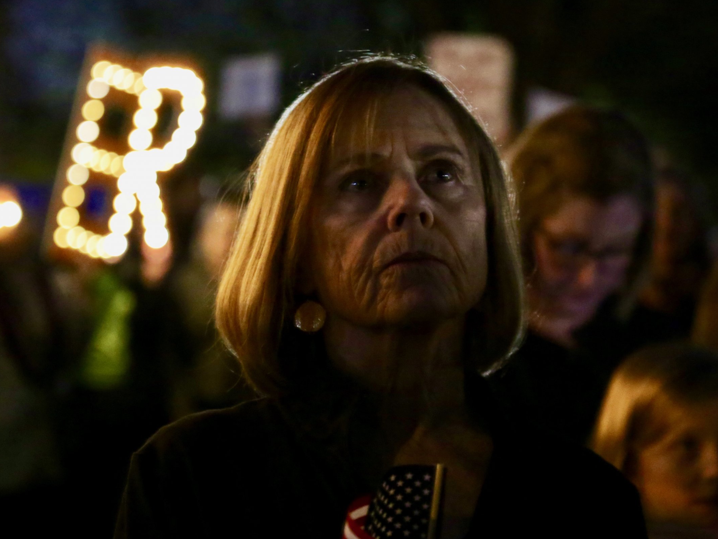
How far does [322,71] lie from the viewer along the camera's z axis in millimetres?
2443

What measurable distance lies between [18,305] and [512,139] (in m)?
3.10

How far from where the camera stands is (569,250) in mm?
3453

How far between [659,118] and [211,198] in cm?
912

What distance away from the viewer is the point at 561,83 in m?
13.8

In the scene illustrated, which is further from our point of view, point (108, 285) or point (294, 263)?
point (108, 285)

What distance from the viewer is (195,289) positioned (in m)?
8.51

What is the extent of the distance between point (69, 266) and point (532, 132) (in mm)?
3838

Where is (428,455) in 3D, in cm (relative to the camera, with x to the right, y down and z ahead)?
(10, 26, 185)

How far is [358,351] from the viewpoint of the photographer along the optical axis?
6.21ft

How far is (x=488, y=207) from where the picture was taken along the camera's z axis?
79.4 inches

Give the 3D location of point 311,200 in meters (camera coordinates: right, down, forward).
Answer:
(-0.07, -0.10, 1.91)

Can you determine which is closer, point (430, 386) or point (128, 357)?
point (430, 386)

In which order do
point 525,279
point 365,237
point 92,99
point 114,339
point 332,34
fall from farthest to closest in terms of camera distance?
point 332,34 > point 114,339 > point 92,99 > point 525,279 > point 365,237

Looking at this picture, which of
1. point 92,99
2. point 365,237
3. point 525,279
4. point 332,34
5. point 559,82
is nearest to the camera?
point 365,237

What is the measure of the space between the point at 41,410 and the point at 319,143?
6.06m

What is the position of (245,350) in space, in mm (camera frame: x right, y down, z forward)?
(-173, 123, 1988)

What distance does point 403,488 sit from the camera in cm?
162

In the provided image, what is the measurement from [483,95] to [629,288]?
472 centimetres

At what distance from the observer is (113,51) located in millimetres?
7573

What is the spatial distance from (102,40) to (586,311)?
19335mm

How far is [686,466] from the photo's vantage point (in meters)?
3.05

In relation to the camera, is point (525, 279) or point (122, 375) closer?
point (525, 279)
